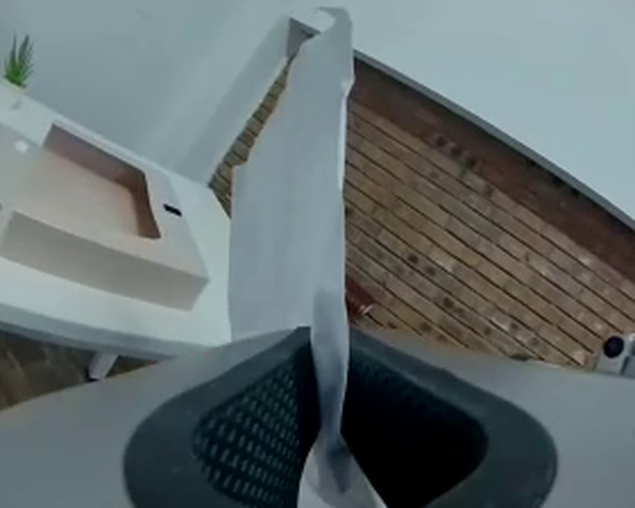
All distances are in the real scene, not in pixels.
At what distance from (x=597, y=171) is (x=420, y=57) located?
0.689 metres

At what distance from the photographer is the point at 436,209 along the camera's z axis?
114.8 centimetres

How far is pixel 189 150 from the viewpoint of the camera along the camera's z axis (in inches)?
47.26

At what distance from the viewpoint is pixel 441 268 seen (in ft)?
3.806

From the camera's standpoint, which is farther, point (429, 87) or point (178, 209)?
point (429, 87)

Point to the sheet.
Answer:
[295, 187]

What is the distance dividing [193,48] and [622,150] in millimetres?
1497

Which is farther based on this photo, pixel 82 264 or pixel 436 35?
pixel 436 35

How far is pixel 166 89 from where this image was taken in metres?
1.056

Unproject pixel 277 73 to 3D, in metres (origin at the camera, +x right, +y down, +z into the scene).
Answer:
(-0.168, -0.732, 1.260)

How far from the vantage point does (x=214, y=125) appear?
3.957 feet

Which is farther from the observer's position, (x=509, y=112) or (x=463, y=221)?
(x=463, y=221)

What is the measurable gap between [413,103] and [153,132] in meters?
0.986

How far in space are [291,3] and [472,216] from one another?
3.413 feet

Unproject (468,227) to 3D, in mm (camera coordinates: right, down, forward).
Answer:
(516, -74, 1123)

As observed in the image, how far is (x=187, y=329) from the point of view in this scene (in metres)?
0.410

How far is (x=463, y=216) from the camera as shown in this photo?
1124mm

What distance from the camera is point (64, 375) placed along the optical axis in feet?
3.116
